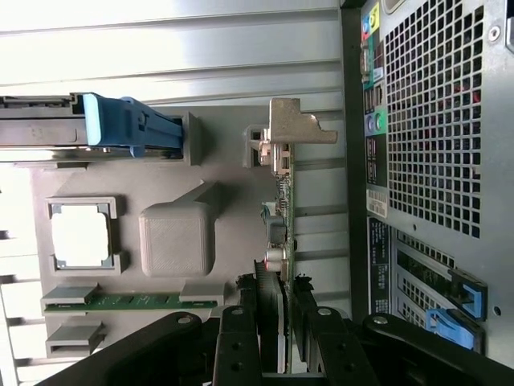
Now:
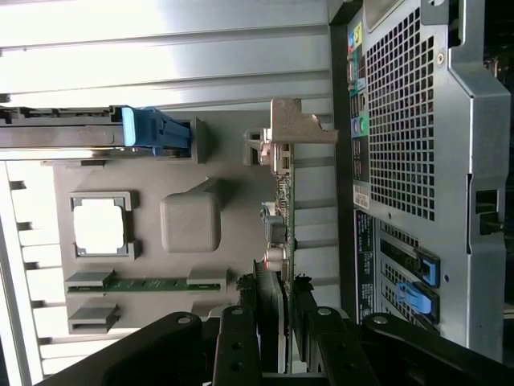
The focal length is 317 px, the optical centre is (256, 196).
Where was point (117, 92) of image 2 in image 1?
[101, 85]
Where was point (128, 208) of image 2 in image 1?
[114, 216]
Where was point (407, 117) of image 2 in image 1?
[441, 111]
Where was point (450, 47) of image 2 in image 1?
[509, 16]
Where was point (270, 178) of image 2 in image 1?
[270, 178]
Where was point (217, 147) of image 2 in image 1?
[213, 147]
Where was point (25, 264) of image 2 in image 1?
[1, 277]
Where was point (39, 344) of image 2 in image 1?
[16, 366]
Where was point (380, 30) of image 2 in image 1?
[404, 9]
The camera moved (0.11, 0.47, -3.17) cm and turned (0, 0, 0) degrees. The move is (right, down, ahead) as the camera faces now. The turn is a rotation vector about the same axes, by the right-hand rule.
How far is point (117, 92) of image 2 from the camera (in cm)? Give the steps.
Same point in image 1: (101, 85)
Lens distortion: small
Without the rotation = (101, 85) rotated by (0, 0, 0) degrees = (101, 85)
Parallax in x = 101 - 117 = -16 px
Pixels from centre = 101 - 256 = -155 px
Depth = (focal length * move right - pixels from centre * move ahead) / parallax = (317 * 0.11 - (-155) * (-3.17)) / (-16) = (34.87 - 491.35) / (-16) = -456.48 / (-16) = 28.5 cm
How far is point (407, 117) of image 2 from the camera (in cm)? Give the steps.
Same point in image 1: (441, 111)
Lens distortion: small
Without the rotation = (441, 111) rotated by (0, 0, 0) degrees = (441, 111)
Parallax in x = 441 - 407 = 34 px
Pixels from centre = 441 - 256 = 185 px
Depth = (focal length * move right - pixels from centre * move ahead) / parallax = (317 * 0.11 - 185 * (-3.17)) / 34 = (34.87 - (-586.45)) / 34 = 621.32 / 34 = 18.3 cm
